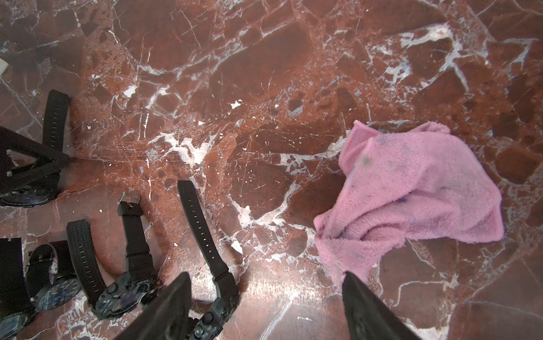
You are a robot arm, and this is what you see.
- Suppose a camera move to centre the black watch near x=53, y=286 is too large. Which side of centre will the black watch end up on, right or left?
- Right
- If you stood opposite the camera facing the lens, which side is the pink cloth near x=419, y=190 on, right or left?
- Left
